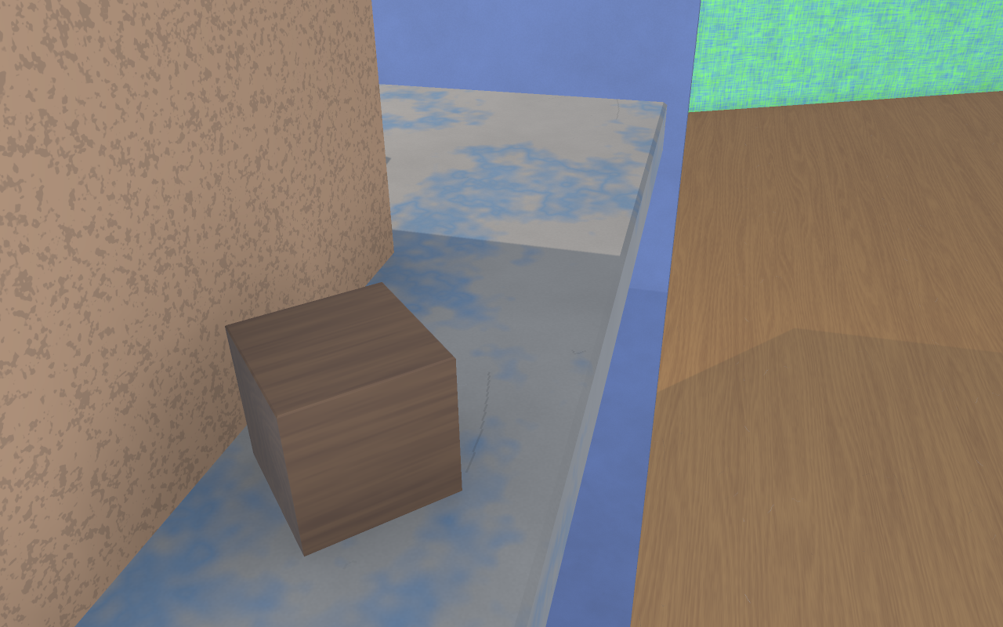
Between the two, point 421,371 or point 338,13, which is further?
point 338,13

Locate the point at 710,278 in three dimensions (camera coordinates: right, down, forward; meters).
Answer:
(0.455, -0.076, 1.751)

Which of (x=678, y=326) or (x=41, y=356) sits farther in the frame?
(x=678, y=326)

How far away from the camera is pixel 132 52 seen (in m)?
0.15

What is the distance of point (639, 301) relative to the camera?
0.58 metres

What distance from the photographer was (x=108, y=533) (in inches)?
6.35

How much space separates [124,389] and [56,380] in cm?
1.8

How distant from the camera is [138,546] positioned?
0.17 meters

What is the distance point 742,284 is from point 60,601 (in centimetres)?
168.9

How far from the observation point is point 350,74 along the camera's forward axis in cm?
23.7

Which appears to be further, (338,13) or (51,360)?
(338,13)

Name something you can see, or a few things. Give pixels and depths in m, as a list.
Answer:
- cube (348, 412): 0.158 m

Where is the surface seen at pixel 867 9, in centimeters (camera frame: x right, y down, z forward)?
(121.6, -100.8, 266.9)

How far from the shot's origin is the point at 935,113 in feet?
8.88

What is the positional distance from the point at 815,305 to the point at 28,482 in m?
1.68

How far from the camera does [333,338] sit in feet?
0.56

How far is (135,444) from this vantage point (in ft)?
0.54

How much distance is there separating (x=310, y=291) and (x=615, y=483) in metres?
0.49
